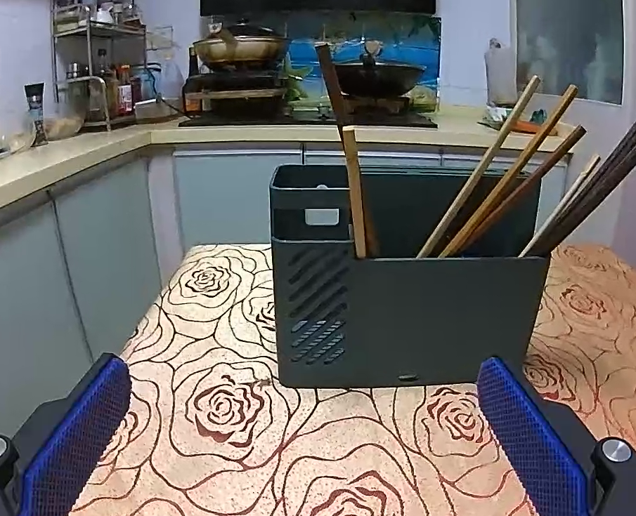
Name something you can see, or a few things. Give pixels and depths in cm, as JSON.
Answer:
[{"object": "dark green utensil holder", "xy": [407, 314], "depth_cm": 30.9}, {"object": "rose-patterned tablecloth", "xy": [302, 511], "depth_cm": 22.9}]

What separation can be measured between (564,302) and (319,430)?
0.334m

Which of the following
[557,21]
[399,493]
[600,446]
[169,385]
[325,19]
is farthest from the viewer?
[325,19]

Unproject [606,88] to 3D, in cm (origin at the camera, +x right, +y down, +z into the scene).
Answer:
(71.8, -40.7, 83.4)

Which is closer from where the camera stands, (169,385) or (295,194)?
(295,194)

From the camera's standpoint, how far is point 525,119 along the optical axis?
134.9cm

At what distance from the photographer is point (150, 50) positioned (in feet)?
4.902

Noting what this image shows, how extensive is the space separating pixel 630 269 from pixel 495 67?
1150mm

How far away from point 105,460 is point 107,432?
211mm

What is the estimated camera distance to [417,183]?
0.314 m

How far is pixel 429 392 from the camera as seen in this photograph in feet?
1.083

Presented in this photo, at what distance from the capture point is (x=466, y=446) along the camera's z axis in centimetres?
27.3

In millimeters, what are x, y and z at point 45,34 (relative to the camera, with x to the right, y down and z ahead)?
(-859, -703, 1036)

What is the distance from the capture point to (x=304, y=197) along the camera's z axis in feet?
0.906

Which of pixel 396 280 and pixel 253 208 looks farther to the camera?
pixel 253 208

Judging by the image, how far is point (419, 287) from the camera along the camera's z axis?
29.9 centimetres

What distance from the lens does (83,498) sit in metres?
0.218

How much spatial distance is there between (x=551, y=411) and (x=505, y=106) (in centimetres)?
161.0
